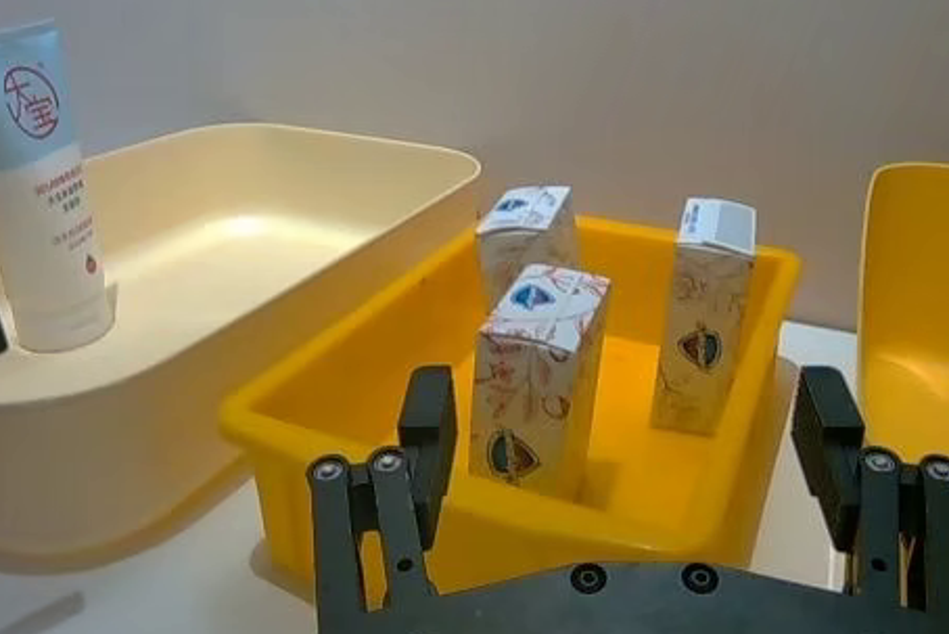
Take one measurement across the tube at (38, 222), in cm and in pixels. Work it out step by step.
Real size ~ 17.4 cm
Endpoints: (1, 33), (63, 349)
Size in pixels = sqrt((63 - 1)**2 + (349 - 33)**2) = 322 px
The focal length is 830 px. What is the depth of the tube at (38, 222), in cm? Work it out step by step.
Distance = focal length * real size / size in pixels = 830 * 17.4 / 322 = 44.9 cm
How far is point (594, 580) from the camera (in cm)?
12.2
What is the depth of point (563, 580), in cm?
12.0
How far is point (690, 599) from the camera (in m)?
0.116
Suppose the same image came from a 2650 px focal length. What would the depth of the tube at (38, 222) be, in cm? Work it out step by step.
Distance = focal length * real size / size in pixels = 2650 * 17.4 / 322 = 143.2 cm
